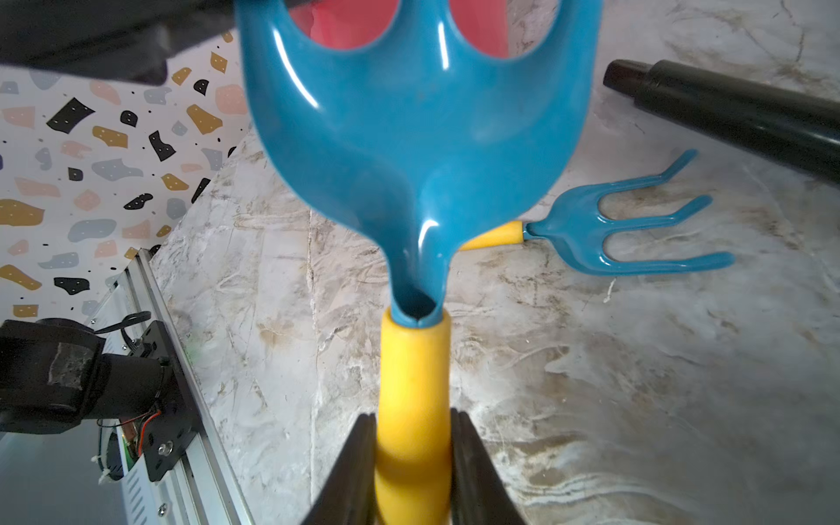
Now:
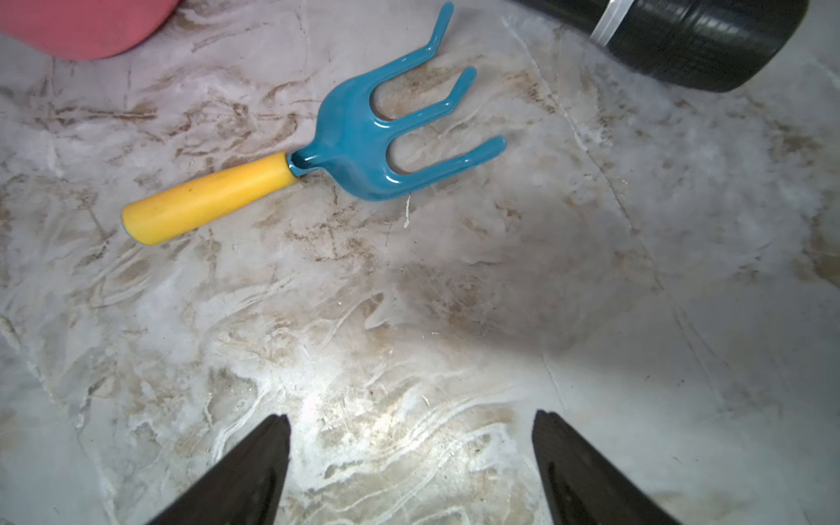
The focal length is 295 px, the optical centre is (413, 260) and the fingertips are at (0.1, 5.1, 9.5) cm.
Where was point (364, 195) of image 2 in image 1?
[578, 267]
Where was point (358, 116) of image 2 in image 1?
[584, 211]
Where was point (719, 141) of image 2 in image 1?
out of view
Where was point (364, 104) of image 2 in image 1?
[591, 204]
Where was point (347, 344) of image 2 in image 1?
[524, 376]
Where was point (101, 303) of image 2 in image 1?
[363, 280]
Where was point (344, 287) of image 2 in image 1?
[535, 330]
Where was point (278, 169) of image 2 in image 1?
[514, 231]
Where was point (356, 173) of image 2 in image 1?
[573, 249]
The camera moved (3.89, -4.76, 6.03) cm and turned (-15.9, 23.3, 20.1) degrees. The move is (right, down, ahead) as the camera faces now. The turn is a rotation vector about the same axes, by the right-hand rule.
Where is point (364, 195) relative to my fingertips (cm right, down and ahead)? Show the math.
Match in image 1: (578, 267)
Lens distortion: small
With the camera's turn undone = (578, 267) rotated by (15.9, -23.3, -20.1) degrees = (429, 155)
Parallax in x = 429 − 364 = 65 px
Pixels from centre = 429 − 413 = 16 px
Depth = (focal length × move right − pixels from centre × move ahead) ÷ parallax = (295 × 3.89 − 16 × 6.03) ÷ 65 = (1147.55 − 96.48) ÷ 65 = 1051.07 ÷ 65 = 16.2 cm
Right of the camera ≈ -2.7 cm
Down from the camera ≈ -3.4 cm
From the fingertips = (right, down, depth) − fingertips = (-2.7, -3.4, 16.2) − (0.1, 5.1, 9.5) = (-2.8, -8.5, 6.7) cm
Would the fingertips close on that exact spot? no
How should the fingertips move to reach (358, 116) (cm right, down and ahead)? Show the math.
Match in image 1: (584, 211)
Lens distortion: small
With the camera's turn undone = (584, 211) rotated by (15.9, -23.3, -20.1) degrees = (420, 97)
Parallax in x = 420 − 358 = 62 px
Pixels from centre = 420 − 413 = 7 px
Depth = (focal length × move right − pixels from centre × move ahead) ÷ parallax = (295 × 3.89 − 7 × 6.03) ÷ 62 = (1147.55 − 42.21) ÷ 62 = 1105.34 ÷ 62 = 17.8 cm
Right of the camera ≈ -3.4 cm
Down from the camera ≈ -8.2 cm
From the fingertips = (right, down, depth) − fingertips = (-3.4, -8.2, 17.8) − (0.1, 5.1, 9.5) = (-3.5, -13.3, 8.3) cm
Would the fingertips close on that exact spot? no
